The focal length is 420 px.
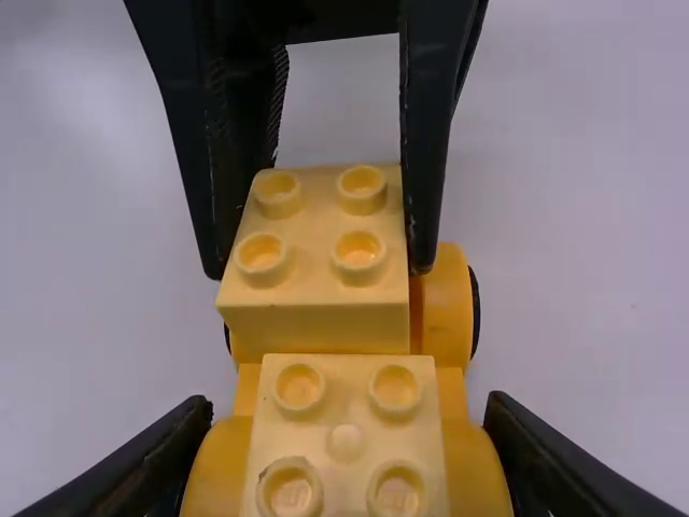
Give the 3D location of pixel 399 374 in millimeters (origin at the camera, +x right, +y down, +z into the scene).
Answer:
(10, 20, 78)

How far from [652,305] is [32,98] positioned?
0.284 meters

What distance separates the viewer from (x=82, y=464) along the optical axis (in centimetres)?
10.6

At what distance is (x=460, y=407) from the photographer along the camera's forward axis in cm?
9.1

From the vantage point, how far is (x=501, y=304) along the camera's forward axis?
13.1 cm

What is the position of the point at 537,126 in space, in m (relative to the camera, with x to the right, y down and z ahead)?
(0.085, -0.061, 0.186)

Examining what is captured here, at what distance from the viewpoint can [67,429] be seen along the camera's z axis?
0.111m

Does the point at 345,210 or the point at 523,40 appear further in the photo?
the point at 523,40

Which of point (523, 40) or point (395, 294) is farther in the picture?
point (523, 40)

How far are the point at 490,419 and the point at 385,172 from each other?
57 millimetres

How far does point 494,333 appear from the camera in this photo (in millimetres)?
125

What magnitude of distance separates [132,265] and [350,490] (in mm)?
113

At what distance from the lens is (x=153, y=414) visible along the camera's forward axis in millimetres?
113

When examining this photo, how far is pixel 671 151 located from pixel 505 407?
157 millimetres

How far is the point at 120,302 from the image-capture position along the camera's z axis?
0.135m

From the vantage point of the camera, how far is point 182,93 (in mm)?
71

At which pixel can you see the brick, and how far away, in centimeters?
(312,312), 7.2 centimeters
